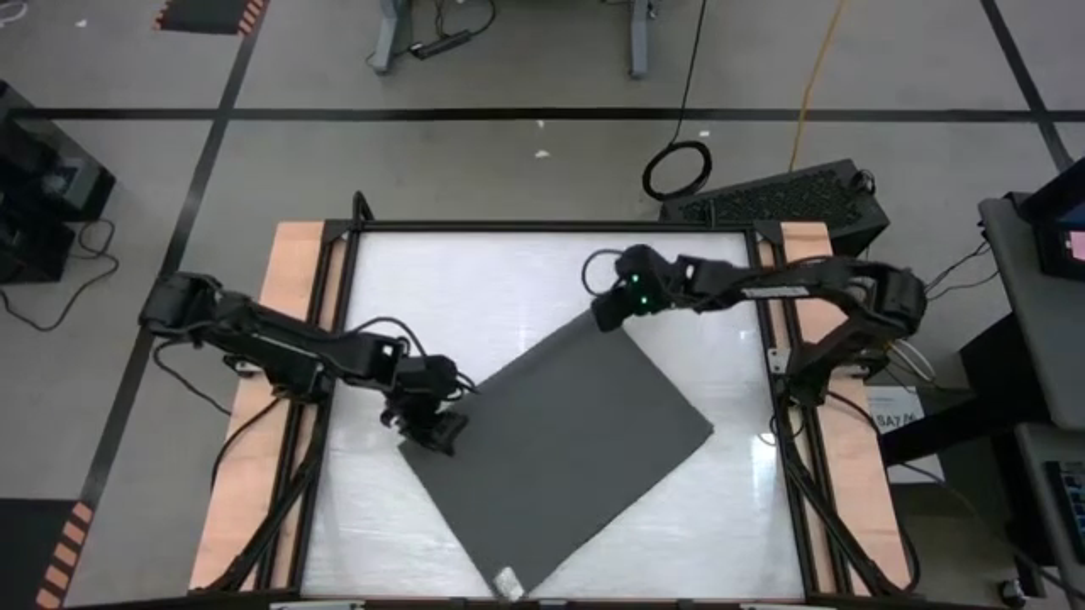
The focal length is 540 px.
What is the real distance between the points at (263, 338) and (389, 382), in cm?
18.1
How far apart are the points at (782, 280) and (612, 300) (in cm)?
28.9
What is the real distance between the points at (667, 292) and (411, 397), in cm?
43.4
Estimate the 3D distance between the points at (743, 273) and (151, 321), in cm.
79.5
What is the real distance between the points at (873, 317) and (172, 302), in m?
0.882
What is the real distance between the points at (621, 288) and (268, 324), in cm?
57.7
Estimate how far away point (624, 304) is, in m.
0.955
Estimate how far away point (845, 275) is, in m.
0.687
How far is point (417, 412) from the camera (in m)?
0.869
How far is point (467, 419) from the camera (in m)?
0.859
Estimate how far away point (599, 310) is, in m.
0.929
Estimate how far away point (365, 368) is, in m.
0.781
